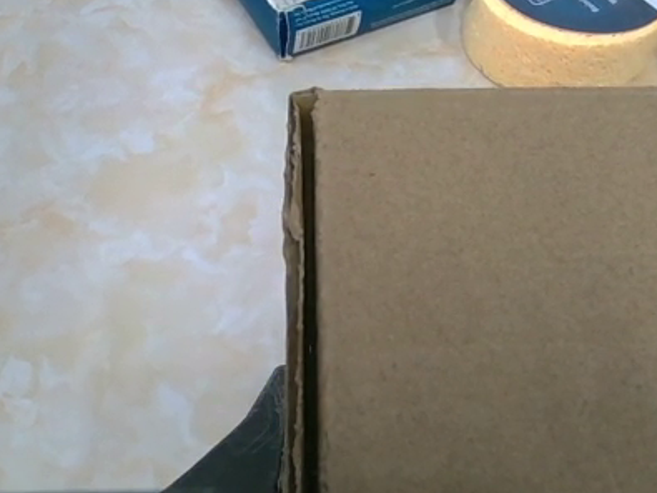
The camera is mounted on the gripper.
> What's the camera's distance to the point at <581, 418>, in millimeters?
66 millimetres.
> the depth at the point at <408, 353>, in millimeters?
70 millimetres.
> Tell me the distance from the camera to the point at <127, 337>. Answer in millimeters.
263 millimetres.
